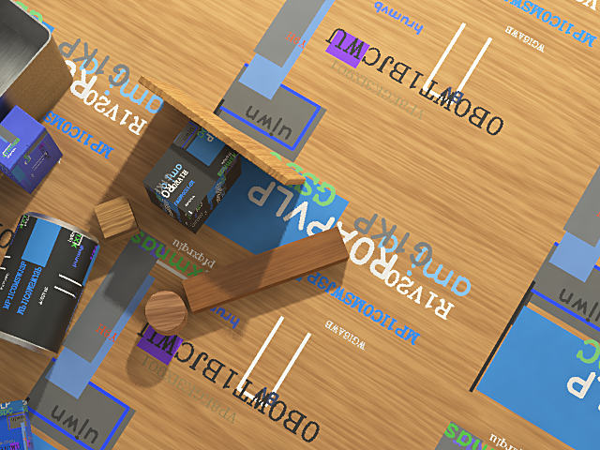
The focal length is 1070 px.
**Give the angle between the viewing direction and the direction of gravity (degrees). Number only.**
12

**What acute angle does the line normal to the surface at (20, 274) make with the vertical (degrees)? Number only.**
16

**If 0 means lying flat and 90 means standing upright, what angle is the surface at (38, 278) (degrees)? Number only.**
11

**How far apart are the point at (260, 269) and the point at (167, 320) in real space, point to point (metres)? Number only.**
0.09

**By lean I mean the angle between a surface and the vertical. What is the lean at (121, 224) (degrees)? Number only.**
90

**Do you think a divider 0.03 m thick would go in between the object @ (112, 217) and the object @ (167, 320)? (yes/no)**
yes

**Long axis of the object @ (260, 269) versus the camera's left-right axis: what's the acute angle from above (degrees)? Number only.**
20

